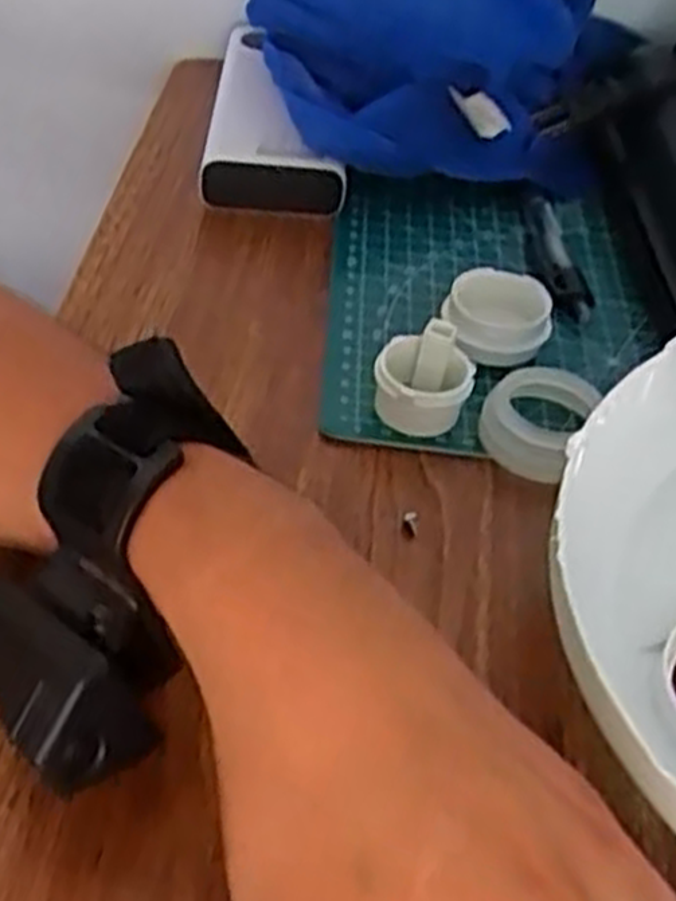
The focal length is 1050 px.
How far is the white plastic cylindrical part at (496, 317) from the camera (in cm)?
41.0
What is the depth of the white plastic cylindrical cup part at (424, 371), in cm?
38.2
